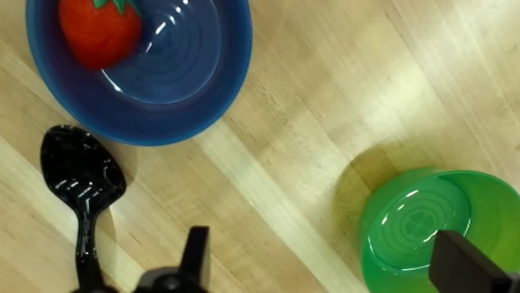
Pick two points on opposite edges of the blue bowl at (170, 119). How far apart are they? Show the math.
Real size ≈ 11.4 cm
Edge pixels: (39, 73), (246, 73)
Apparent size = 246 - 39 = 207 px
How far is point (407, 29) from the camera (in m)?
0.28
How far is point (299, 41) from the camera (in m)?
0.28
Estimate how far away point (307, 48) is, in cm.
28.1
